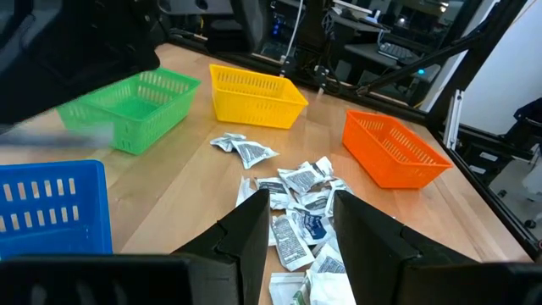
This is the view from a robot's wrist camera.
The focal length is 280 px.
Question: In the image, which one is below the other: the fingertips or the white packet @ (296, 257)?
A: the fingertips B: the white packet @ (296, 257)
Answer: B

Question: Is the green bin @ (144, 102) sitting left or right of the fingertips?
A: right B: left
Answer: B

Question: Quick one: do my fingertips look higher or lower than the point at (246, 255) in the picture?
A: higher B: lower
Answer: A

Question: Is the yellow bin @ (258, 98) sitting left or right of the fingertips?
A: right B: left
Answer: B

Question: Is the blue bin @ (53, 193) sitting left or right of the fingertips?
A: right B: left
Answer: B

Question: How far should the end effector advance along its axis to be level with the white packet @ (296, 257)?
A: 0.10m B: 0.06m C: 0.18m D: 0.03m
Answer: A

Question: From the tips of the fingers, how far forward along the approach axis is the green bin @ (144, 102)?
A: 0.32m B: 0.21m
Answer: A

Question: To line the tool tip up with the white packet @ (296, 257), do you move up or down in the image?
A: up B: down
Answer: B

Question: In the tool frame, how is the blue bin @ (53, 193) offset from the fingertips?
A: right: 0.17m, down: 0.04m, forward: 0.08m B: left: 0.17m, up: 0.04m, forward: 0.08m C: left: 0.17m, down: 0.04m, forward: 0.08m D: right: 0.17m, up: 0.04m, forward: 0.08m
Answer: C

